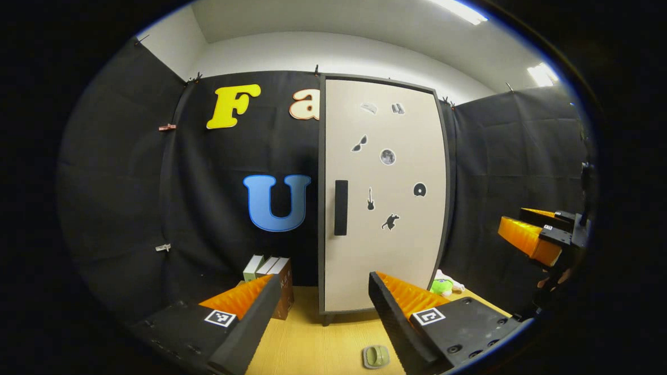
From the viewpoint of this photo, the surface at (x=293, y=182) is 873 millimeters away.
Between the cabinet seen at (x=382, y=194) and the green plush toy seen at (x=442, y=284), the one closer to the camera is the cabinet.
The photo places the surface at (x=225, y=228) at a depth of 754 millimeters.
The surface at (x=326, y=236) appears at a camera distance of 450 millimeters.
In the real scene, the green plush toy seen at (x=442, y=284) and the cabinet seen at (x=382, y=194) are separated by 556 millimeters, point to point.
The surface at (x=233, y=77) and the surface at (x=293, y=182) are 842 millimeters apart.
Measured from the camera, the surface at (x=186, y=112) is 681 millimeters away.
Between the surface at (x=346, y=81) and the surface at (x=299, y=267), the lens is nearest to the surface at (x=346, y=81).
